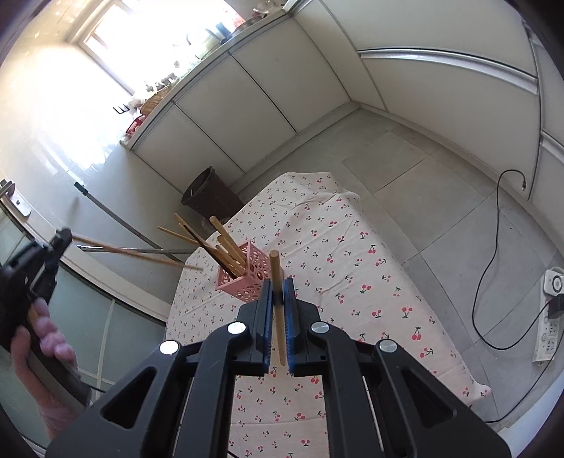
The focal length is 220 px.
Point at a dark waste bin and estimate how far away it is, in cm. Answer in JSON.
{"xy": [208, 196], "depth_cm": 105.6}
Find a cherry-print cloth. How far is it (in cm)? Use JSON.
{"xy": [339, 264], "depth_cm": 34.8}
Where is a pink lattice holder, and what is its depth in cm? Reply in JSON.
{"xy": [245, 288], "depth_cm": 34.7}
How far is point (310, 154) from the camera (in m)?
1.15
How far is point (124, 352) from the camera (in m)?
0.43
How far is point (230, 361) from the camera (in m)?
0.06
